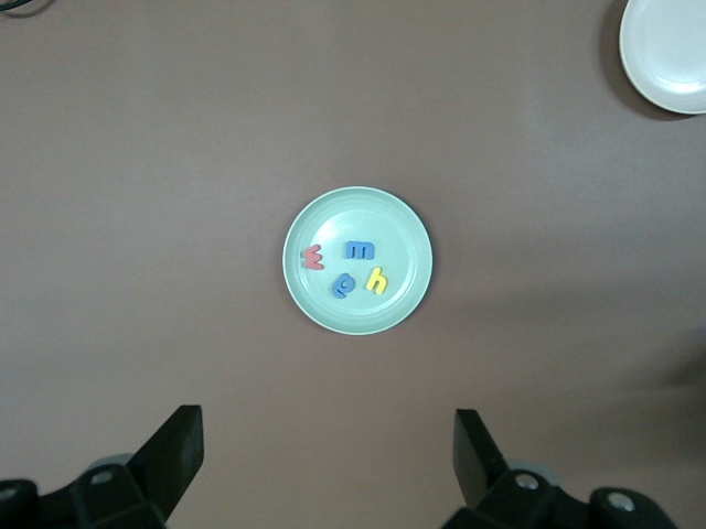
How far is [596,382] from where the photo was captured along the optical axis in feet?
1.988

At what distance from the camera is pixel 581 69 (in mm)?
559

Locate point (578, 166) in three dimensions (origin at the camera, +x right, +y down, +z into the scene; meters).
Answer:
(0.299, -0.138, 0.573)

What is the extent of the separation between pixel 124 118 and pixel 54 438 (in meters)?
0.490

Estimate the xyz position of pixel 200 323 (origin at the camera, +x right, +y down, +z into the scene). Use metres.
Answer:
(-0.226, 0.079, 0.617)

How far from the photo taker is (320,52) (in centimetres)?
57.0

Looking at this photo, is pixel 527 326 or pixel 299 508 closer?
pixel 527 326

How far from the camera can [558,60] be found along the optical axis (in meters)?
0.559

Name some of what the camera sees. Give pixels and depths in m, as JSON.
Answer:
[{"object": "green plate", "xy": [408, 299], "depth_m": 0.582}]

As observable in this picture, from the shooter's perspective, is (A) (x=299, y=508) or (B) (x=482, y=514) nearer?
(B) (x=482, y=514)

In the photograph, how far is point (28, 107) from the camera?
0.593 meters

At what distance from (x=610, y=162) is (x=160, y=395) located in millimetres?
717

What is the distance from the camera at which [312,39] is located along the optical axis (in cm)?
56.8

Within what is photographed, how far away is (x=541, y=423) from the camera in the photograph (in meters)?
0.616

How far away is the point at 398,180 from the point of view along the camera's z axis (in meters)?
0.584

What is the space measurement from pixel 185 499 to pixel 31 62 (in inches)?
26.38

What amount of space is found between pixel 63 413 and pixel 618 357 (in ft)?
2.691
